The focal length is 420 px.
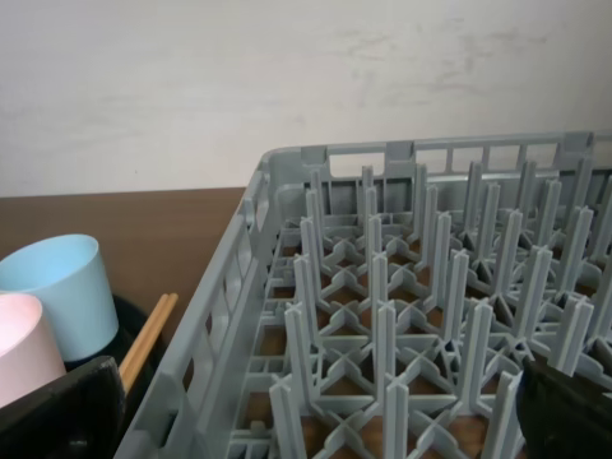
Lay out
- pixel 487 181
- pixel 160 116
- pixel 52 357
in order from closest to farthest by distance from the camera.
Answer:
pixel 52 357
pixel 487 181
pixel 160 116

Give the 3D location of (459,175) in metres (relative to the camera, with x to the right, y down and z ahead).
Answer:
(0.173, -0.061, 0.460)

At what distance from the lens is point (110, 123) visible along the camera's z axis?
62.8 cm

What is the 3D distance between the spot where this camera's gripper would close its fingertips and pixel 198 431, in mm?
153

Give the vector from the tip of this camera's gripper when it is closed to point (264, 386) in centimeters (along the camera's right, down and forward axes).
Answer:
(-3.2, 7.8, 20.1)

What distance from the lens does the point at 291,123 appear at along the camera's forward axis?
23.67 inches

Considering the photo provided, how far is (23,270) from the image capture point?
0.336 m

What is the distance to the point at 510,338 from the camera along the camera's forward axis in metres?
0.303

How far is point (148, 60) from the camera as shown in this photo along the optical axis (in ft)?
1.895

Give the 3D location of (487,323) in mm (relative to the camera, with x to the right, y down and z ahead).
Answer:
(105, 54, 235)

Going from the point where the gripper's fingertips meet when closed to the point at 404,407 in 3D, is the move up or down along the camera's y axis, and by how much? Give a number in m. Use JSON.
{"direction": "down", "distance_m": 0.052}

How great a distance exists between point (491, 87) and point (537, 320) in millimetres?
360

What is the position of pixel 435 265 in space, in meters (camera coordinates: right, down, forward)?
(0.109, 0.031, 0.346)

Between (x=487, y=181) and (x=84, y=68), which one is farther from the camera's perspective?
(x=84, y=68)

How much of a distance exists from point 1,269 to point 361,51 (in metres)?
0.464

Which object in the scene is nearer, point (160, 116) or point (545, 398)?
point (545, 398)

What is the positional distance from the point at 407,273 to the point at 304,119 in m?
0.310

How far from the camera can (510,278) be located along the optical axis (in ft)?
1.117

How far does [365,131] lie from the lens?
0.597 meters

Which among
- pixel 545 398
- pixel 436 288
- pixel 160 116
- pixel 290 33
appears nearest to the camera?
pixel 545 398

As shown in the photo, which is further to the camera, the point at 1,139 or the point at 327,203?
the point at 1,139

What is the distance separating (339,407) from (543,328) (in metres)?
0.169

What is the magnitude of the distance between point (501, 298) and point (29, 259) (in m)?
0.390

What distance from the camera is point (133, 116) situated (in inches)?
24.39

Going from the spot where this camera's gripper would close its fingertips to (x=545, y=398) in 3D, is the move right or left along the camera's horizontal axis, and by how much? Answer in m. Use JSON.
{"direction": "right", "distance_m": 0.046}

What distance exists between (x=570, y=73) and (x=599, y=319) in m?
0.390

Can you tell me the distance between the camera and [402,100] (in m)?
0.570
